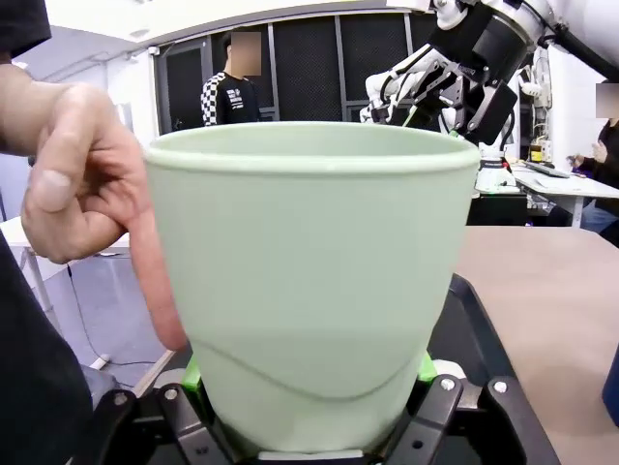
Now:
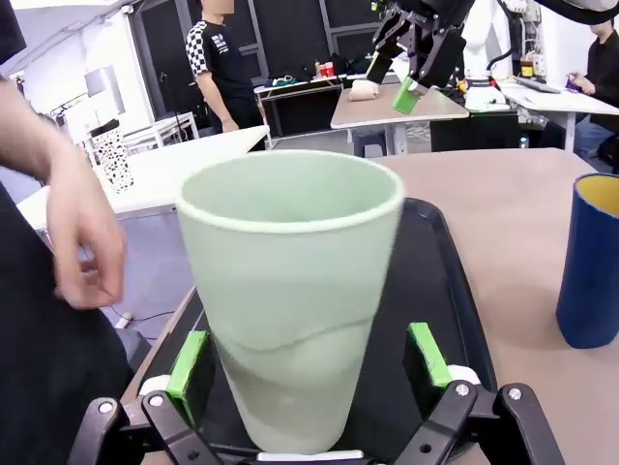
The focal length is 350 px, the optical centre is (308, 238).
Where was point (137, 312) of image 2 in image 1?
[116, 355]
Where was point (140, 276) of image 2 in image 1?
[125, 320]
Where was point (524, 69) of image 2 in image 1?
[533, 153]
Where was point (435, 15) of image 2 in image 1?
[485, 68]
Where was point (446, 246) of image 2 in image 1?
[479, 322]
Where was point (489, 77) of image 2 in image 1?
[502, 159]
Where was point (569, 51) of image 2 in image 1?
[575, 136]
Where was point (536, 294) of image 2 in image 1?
[573, 375]
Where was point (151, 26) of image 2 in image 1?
[173, 72]
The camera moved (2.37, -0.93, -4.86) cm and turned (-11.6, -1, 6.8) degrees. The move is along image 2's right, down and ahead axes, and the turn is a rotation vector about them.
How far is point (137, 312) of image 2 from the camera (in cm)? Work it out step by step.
Same point in image 1: (116, 355)
Lens distortion: too large to triangulate
Depth ≈ 177.1 cm
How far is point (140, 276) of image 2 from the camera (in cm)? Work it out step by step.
Same point in image 1: (125, 320)
Lens distortion: too large to triangulate
Depth ≈ 210.5 cm
